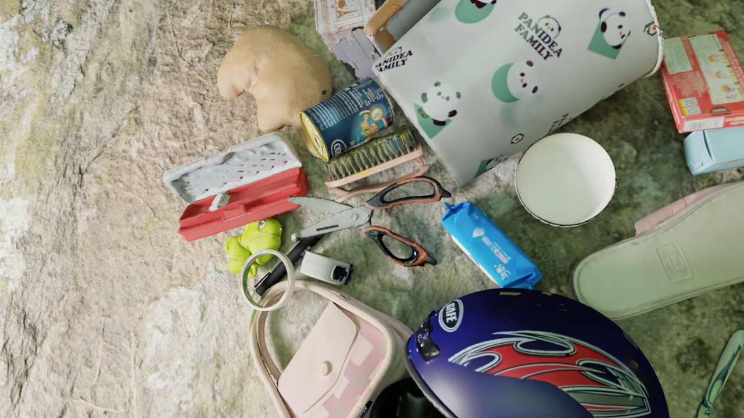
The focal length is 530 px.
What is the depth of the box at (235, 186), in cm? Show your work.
Edge pixels: (179, 221), (307, 178)
Actual span across the line of sight ≈ 19.4 cm
Span in pixels = sqrt((307 - 179)^2 + (221 - 178)^2) = 135 px
Distance = focal length * actual span / span in pixels = 530 * 19.4 / 135 = 76.2 cm
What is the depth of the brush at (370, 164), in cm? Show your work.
Edge pixels: (325, 184), (422, 146)
Actual span across the line of sight ≈ 14.4 cm
Span in pixels = sqrt((422 - 325)^2 + (184 - 146)^2) = 104 px
Distance = focal length * actual span / span in pixels = 530 * 14.4 / 104 = 73.4 cm
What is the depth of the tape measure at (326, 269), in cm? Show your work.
Edge pixels: (301, 261), (350, 277)
Actual span across the line of sight ≈ 7.0 cm
Span in pixels = sqrt((350 - 301)^2 + (277 - 261)^2) = 52 px
Distance = focal length * actual span / span in pixels = 530 * 7.0 / 52 = 71.3 cm
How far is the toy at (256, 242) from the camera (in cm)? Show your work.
Edge pixels: (277, 220), (229, 271)
Actual span across the line of sight ≈ 10.3 cm
Span in pixels = sqrt((277 - 229)^2 + (271 - 220)^2) = 70 px
Distance = focal length * actual span / span in pixels = 530 * 10.3 / 70 = 78.0 cm
